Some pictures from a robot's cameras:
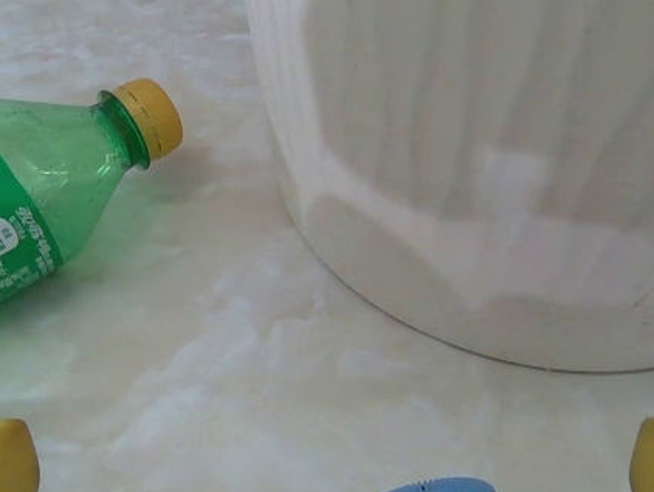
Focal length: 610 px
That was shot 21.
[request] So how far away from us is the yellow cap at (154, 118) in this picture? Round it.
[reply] About 22cm
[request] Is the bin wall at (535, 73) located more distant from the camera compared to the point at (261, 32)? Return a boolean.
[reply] False
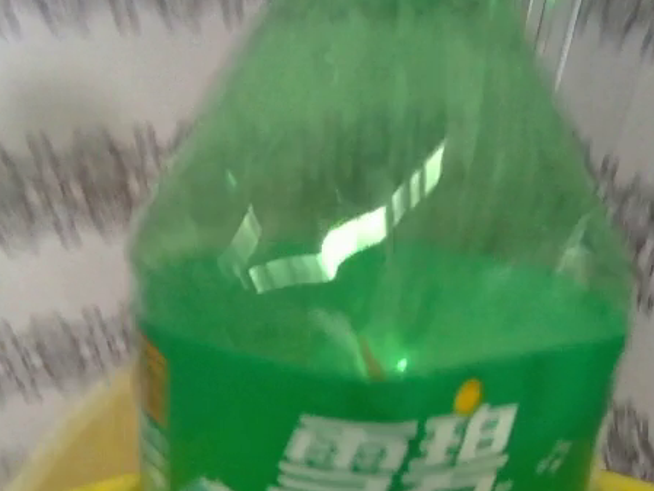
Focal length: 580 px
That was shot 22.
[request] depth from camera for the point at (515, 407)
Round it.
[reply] About 6cm
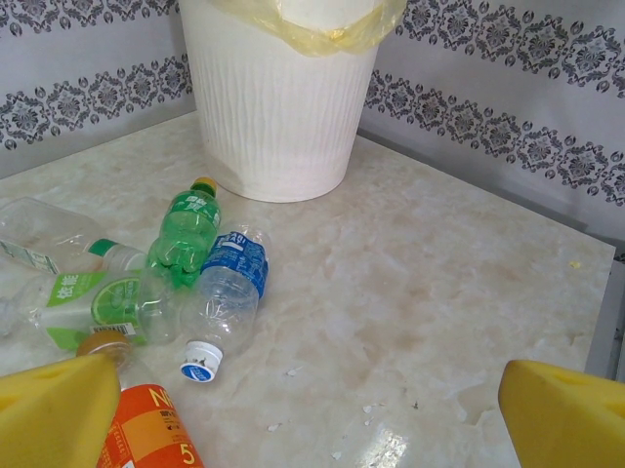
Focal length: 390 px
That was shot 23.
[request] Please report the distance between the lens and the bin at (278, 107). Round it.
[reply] About 43cm
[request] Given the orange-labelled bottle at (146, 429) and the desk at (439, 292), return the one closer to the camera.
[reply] The orange-labelled bottle
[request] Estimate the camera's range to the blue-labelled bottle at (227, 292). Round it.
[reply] About 34cm
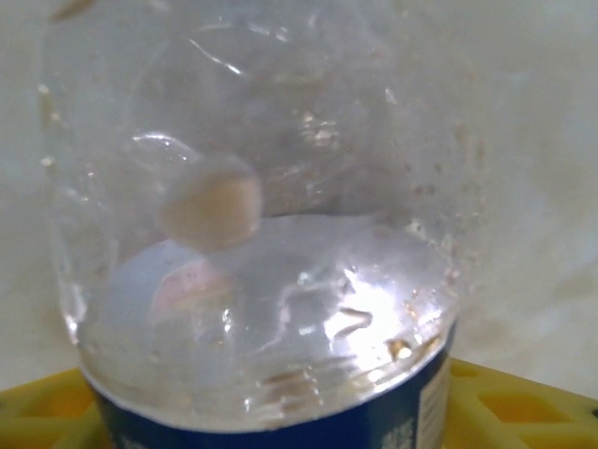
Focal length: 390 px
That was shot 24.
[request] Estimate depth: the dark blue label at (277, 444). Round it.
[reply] About 5cm
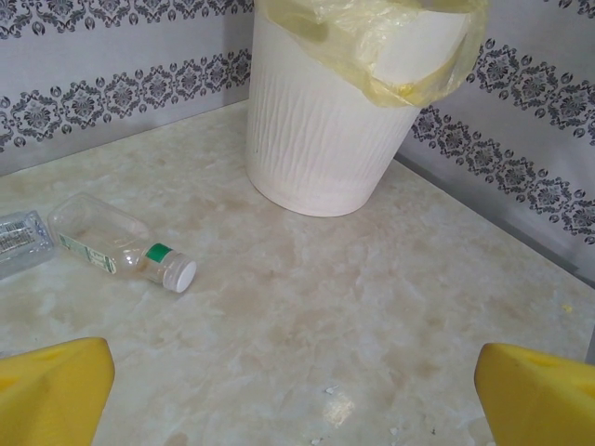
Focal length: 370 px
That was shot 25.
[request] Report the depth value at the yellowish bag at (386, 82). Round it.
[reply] About 38cm
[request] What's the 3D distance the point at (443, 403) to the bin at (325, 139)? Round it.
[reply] About 33cm
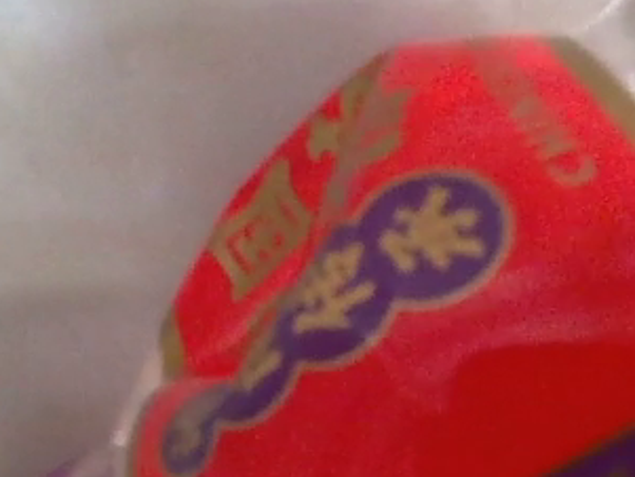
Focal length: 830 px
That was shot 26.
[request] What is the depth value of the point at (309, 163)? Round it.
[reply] About 7cm
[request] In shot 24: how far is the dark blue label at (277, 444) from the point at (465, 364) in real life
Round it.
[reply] About 5cm
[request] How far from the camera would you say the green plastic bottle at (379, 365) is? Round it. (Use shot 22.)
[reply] About 6cm
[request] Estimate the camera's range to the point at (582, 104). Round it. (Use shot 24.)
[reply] About 9cm
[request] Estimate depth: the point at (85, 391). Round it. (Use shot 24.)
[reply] About 7cm
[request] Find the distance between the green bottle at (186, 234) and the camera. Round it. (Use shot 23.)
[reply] About 39cm
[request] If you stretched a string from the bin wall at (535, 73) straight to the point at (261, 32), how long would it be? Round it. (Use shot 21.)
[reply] About 9cm
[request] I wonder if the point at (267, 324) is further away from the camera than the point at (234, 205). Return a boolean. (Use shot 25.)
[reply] False
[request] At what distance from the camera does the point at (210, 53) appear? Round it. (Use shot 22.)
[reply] About 35cm
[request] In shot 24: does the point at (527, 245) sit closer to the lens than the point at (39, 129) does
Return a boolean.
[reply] False
